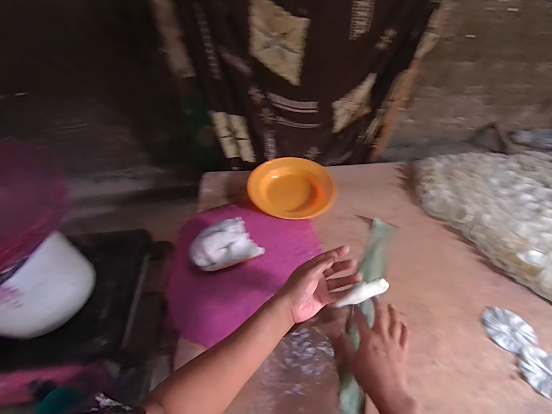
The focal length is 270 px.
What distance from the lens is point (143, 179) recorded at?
92.6 cm

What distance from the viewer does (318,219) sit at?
0.661 m

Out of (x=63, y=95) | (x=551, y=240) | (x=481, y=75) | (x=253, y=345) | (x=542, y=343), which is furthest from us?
(x=481, y=75)

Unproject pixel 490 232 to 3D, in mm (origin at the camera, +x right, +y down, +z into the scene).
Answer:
(488, 57, 615)

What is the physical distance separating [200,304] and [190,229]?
184 millimetres

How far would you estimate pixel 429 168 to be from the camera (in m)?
0.753

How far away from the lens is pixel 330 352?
483 mm

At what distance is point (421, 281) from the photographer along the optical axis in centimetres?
58.0

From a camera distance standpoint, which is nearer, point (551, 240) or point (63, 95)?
point (551, 240)

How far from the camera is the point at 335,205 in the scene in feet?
2.206

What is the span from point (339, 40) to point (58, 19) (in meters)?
0.546

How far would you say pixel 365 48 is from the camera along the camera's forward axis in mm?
585

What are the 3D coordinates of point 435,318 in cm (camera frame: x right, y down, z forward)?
(31.2, 21.8, 53.1)

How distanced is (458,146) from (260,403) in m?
1.038

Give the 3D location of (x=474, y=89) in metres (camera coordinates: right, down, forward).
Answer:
(0.619, -0.368, 0.845)

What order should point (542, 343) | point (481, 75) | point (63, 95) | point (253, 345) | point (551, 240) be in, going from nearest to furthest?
point (253, 345) < point (542, 343) < point (551, 240) < point (63, 95) < point (481, 75)

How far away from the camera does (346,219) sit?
66.9 centimetres

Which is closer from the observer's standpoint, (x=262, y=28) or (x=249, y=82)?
(x=262, y=28)

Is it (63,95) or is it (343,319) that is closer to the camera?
(343,319)

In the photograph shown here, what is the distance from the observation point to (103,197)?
0.888 m

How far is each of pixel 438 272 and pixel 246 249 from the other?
421 mm

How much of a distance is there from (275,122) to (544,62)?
2.658 ft

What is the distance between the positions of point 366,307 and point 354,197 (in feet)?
0.899
